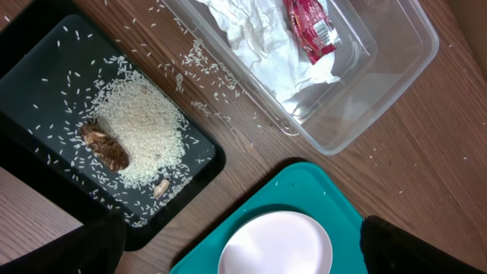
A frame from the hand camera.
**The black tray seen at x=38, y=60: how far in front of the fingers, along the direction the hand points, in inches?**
About 8.7 in, forward only.

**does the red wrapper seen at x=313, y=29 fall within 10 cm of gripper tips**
no

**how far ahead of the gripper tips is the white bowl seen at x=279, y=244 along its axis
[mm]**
Close to 208 mm.

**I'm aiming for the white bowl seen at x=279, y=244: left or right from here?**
I'm going with right.

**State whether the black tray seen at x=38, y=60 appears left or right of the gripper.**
Left for the black tray seen at x=38, y=60.

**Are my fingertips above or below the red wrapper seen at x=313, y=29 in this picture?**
In the picture, the fingertips are below the red wrapper seen at x=313, y=29.

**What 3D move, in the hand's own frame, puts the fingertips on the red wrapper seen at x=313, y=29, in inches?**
It's 3.4 in to the right, 2.3 in up and 10.7 in forward.

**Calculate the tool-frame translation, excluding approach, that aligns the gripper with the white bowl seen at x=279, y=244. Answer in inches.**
The sideways and vertical offset from the gripper's axis to the white bowl seen at x=279, y=244 is 2.2 in to the right and 10.0 in down.

